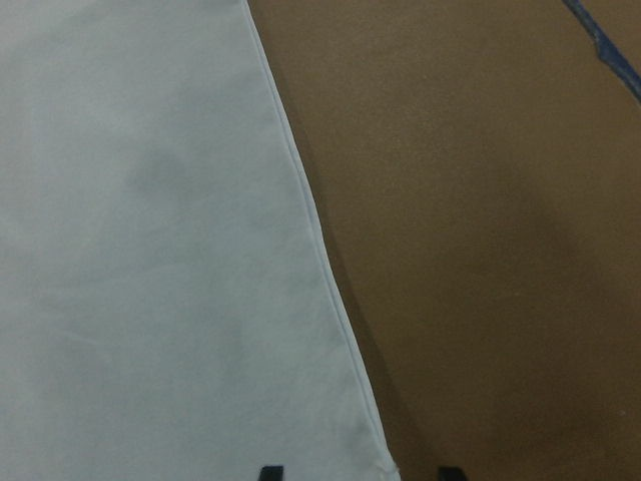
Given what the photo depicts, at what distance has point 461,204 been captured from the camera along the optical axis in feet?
0.67

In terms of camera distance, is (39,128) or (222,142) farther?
(39,128)

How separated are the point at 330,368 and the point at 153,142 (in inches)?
6.01

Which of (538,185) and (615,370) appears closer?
(615,370)

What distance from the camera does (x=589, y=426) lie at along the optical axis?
0.544ft

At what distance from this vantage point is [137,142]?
251mm

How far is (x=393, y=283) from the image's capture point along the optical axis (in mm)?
198

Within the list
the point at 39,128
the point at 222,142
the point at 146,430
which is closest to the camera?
the point at 146,430

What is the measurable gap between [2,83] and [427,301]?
0.29 metres

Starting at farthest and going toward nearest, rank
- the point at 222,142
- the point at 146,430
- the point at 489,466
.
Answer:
the point at 222,142 → the point at 146,430 → the point at 489,466

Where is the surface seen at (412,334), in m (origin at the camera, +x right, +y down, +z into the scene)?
(0.037, 0.039, 0.189)

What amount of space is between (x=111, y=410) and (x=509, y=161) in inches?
8.14

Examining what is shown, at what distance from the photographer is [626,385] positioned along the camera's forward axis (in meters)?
0.17

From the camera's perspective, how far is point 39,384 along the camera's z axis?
0.21m

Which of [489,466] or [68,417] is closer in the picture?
[489,466]

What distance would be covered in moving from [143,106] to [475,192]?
18.4cm

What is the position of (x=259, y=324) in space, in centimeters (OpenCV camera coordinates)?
(-2.7, 3.7, 20.3)

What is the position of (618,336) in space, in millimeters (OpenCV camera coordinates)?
(112, 37, 174)

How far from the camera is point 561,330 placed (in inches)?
7.02

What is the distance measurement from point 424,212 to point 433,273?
0.03m

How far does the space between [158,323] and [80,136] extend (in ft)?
0.41

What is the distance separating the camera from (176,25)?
0.909 ft

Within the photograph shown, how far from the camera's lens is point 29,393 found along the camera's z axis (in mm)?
214
